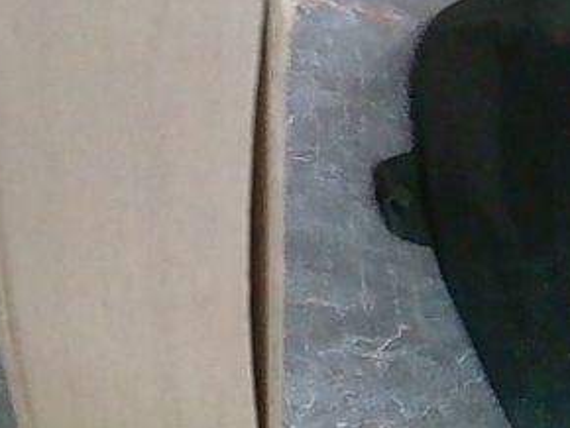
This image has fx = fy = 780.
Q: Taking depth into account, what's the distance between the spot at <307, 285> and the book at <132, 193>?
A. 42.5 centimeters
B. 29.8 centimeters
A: B. 29.8 centimeters
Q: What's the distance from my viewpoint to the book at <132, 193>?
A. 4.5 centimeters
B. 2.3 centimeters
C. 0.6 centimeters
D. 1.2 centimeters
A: A. 4.5 centimeters
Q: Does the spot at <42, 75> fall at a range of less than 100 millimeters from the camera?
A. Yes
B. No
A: A. Yes
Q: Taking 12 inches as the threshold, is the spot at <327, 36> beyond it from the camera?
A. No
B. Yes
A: B. Yes
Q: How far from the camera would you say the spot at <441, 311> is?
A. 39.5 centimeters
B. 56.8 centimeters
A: A. 39.5 centimeters
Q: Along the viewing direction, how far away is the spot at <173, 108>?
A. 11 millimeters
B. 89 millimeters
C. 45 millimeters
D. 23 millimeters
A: C. 45 millimeters
